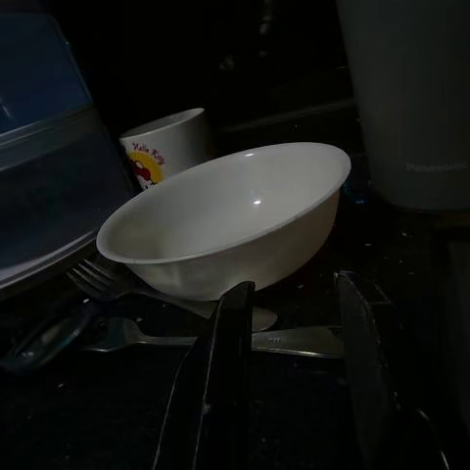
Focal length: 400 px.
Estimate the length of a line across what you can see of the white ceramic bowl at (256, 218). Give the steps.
Real size ≈ 12.7 cm
Edge pixels: (105, 256), (338, 198)
Apparent size = sqrt((338 - 105)^2 + (256 - 198)^2) = 240 px
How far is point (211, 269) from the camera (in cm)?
19.8
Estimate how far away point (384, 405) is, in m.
0.067
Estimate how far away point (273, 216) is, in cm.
29.0
